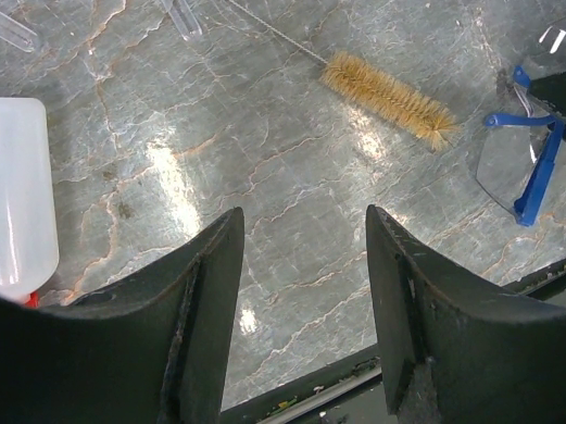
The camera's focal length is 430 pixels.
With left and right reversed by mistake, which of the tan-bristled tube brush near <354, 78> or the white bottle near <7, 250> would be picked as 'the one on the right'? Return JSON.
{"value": "the white bottle"}
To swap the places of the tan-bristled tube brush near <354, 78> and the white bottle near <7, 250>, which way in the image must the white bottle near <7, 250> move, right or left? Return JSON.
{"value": "right"}
